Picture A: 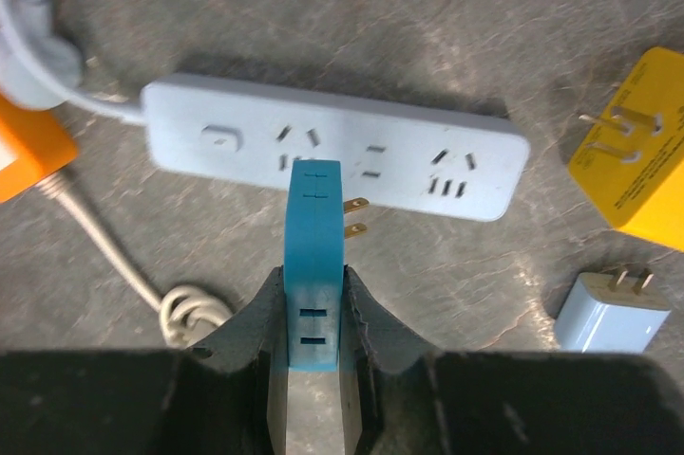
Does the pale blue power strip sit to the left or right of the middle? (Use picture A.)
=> right
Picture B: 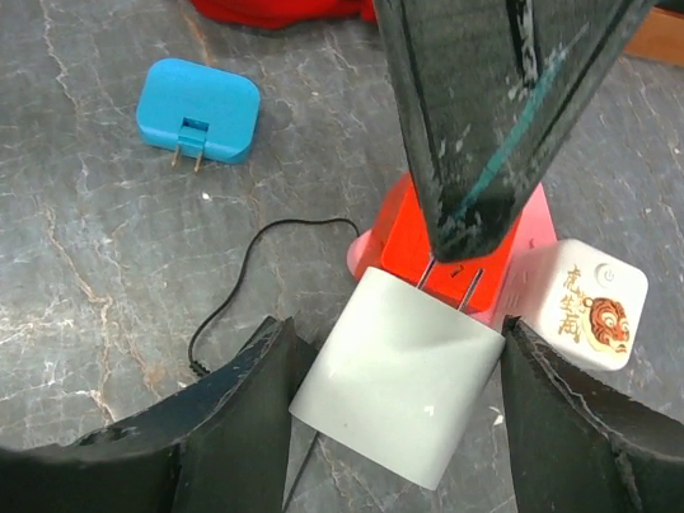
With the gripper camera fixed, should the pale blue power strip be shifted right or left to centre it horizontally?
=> right
